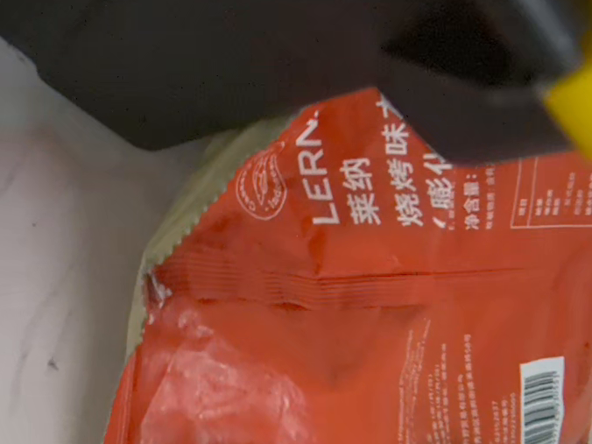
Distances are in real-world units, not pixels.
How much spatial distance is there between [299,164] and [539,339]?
0.485ft

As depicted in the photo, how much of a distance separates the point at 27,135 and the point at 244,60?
0.243ft

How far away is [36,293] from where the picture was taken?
15.0 cm

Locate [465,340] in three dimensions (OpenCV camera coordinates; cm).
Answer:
(6.7, 4.7, 25.4)

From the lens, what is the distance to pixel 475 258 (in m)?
0.256

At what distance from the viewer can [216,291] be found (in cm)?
15.1

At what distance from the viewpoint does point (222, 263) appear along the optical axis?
0.156 meters

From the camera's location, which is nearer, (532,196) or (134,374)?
(134,374)

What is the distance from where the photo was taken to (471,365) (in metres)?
0.254

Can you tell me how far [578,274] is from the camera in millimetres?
296

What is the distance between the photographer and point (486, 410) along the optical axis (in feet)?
0.837

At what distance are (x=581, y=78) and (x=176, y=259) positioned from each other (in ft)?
0.321

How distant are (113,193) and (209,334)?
1.95 inches

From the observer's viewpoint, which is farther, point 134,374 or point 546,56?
point 134,374

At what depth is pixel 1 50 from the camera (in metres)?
0.150

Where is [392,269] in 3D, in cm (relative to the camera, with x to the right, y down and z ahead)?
(3.1, 1.6, 20.8)

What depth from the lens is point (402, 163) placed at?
0.221 m

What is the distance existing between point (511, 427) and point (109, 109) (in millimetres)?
209

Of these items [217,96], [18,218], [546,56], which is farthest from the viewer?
[18,218]

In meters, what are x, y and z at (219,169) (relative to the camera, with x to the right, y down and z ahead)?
(-0.019, -0.011, 0.137)

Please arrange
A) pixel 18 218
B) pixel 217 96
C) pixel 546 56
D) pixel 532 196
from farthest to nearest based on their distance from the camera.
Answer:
pixel 532 196 → pixel 18 218 → pixel 217 96 → pixel 546 56

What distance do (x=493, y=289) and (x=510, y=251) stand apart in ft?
0.056
